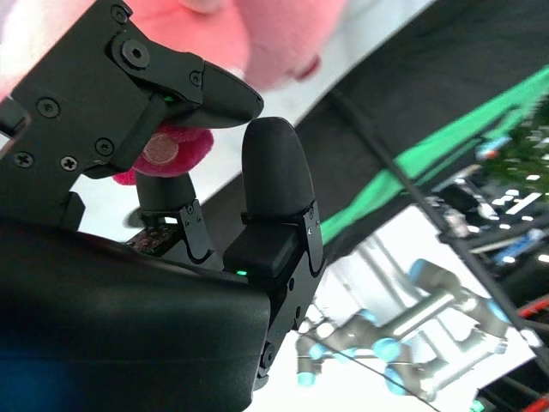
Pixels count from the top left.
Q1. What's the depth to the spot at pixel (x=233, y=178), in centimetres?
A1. About 51.0 cm

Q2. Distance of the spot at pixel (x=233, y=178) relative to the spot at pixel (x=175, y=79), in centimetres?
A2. About 43.0 cm

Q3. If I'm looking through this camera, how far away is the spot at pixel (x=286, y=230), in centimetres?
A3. About 12.3 cm

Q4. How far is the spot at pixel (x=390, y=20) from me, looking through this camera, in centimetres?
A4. About 42.2 cm

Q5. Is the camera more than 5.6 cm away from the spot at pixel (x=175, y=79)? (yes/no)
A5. Yes

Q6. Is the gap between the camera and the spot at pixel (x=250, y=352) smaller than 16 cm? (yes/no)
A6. Yes

